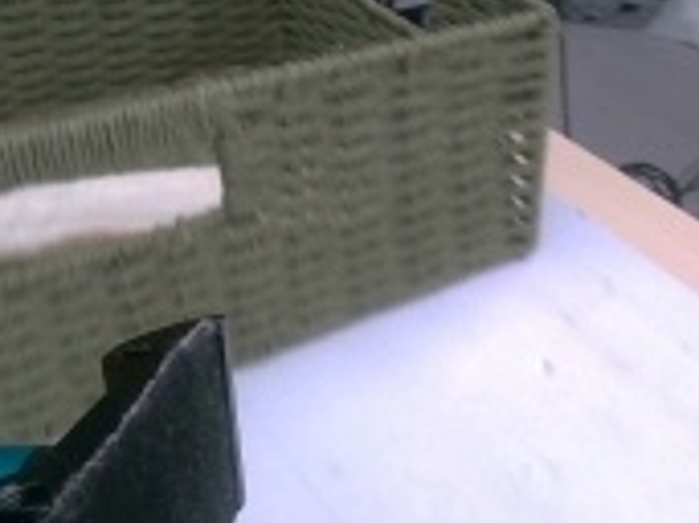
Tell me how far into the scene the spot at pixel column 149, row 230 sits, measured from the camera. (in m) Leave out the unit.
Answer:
0.327
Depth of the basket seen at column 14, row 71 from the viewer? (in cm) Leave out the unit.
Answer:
53.6
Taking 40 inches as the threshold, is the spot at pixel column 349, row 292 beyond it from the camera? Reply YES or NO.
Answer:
NO.
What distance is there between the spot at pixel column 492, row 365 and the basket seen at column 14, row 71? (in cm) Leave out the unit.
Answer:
33.2
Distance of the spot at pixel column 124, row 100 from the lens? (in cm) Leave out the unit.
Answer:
57.7
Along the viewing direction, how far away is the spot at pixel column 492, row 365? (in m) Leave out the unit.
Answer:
0.371
